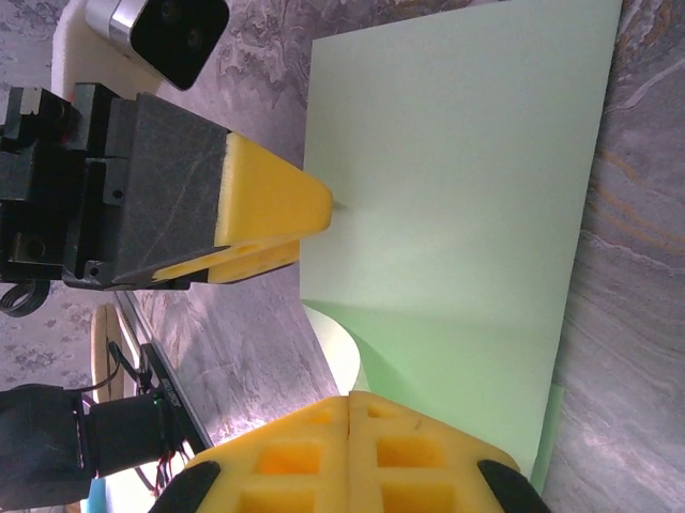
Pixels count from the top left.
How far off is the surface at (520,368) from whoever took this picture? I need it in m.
0.120 m.
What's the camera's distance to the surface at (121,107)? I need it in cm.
Depth: 13.4 cm.
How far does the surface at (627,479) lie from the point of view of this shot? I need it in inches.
I'd say 4.1 in.
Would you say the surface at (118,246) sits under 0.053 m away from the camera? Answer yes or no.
No
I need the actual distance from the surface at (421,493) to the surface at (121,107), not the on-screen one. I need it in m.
Straight line: 0.138 m.
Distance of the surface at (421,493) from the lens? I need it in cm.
I'd say 5.8 cm.
